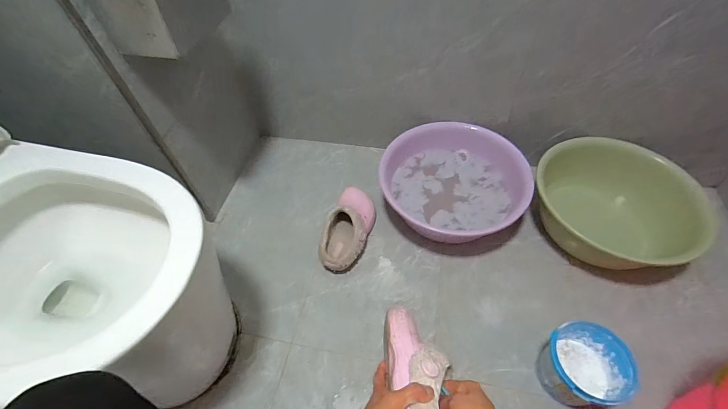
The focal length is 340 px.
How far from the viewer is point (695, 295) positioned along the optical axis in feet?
2.501

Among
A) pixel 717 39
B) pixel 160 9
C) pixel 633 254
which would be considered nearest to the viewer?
pixel 160 9

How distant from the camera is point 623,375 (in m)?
0.590

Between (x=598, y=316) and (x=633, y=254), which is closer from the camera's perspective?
(x=598, y=316)

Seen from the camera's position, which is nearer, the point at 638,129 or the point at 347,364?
the point at 347,364

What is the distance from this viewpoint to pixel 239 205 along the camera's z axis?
0.967 meters

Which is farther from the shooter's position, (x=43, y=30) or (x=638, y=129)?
(x=638, y=129)

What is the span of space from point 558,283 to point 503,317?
0.164 m

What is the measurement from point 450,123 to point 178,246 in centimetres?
73.6

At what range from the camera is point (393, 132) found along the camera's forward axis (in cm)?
98.0

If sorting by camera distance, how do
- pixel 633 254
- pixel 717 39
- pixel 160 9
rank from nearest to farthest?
pixel 160 9, pixel 717 39, pixel 633 254

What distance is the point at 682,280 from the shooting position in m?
0.778

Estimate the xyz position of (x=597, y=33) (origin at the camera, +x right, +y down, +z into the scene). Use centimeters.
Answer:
(47.6, -35.0, 69.8)

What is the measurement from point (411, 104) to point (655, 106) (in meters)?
0.562

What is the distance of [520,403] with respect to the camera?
2.098ft

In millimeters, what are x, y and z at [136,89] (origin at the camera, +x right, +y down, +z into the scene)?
(-429, -218, 647)

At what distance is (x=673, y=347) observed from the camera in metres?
0.696

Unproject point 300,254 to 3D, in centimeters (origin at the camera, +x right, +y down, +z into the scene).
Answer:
(-16.2, 12.5, 86.6)

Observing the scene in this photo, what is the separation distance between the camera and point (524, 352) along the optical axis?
0.694 m

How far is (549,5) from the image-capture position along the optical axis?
2.241 feet

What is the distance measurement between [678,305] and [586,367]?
0.306 metres

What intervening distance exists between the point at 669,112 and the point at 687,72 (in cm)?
14.9

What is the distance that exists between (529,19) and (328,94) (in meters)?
0.517
